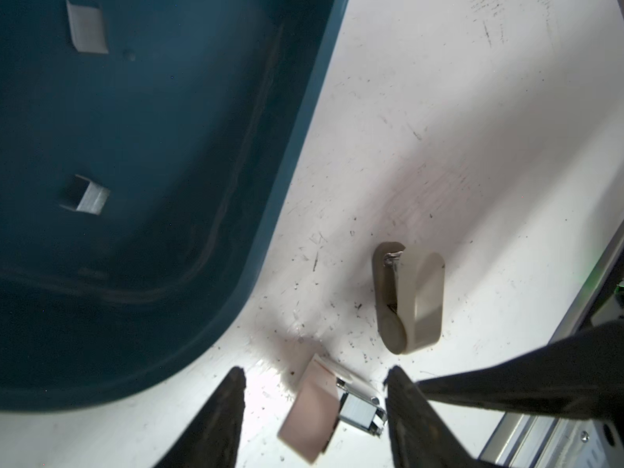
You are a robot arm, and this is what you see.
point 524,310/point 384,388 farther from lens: Point 524,310.
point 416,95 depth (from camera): 7.8 inches.
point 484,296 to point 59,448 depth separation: 3.9 inches.
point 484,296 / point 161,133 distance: 10.1 inches.
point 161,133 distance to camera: 5.3 inches.
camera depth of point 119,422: 5.2 inches.
